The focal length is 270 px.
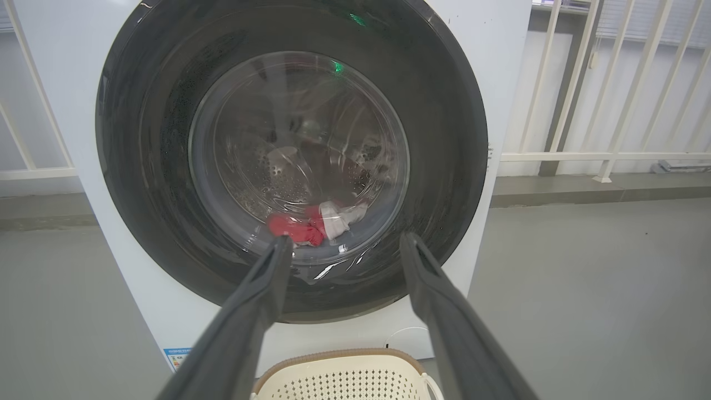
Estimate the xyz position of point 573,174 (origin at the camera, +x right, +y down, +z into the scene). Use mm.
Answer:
(1351, -257, 1652)

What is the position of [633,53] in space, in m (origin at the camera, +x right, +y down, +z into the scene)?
(1.441, -0.851, 1.315)

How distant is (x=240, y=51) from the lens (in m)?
0.293

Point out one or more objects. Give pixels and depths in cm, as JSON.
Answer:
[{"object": "cream basket", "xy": [344, 378], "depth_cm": 50.6}]

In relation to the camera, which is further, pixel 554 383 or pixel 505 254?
pixel 505 254

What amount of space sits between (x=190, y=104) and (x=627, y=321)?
1.126 meters

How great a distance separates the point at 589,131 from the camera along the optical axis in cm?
145.9

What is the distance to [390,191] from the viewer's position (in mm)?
431

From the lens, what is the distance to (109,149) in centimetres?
29.9

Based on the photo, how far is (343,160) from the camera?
0.439 m

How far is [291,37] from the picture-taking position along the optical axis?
28.9 cm

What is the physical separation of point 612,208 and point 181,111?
1.869 m

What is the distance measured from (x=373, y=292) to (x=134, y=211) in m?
0.346

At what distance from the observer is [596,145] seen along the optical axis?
5.010ft

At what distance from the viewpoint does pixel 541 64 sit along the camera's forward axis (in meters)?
1.243

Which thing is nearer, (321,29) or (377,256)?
(321,29)

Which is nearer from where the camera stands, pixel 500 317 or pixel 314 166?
pixel 314 166

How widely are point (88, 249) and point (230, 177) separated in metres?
1.118
